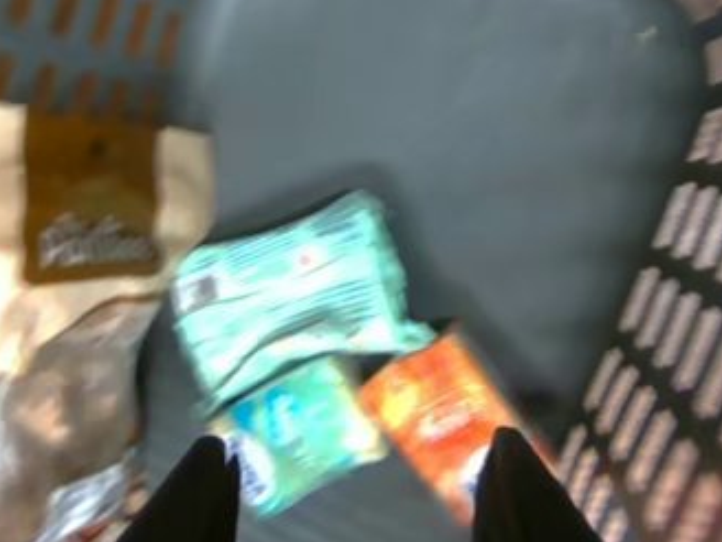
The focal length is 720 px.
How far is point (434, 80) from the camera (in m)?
0.328
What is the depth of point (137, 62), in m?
0.319
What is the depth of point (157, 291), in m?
0.315
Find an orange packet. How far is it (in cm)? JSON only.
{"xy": [432, 402], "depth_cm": 31.1}
